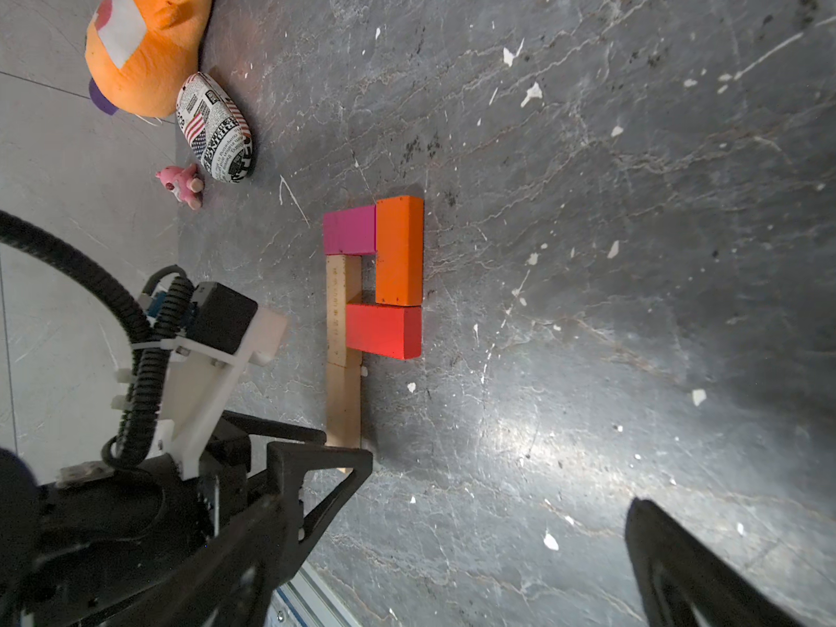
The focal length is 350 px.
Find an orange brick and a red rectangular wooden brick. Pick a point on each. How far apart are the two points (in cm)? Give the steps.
Orange brick: pixel (397, 212), depth ~ 20.8 cm
Red rectangular wooden brick: pixel (383, 327), depth ~ 22.1 cm
Gap in the image plane ~ 6.5 cm
Depth gap = 22.1 - 20.8 = 1.3 cm
Total distance = sqrt(gap in the image plane**2 + depth gap**2) = sqrt(6.5**2 + 1.3**2) = 6.6 cm
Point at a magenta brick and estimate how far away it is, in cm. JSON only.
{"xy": [349, 227], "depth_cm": 23.8}
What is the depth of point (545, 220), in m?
0.166
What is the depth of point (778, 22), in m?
0.113
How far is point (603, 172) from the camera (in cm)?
14.9
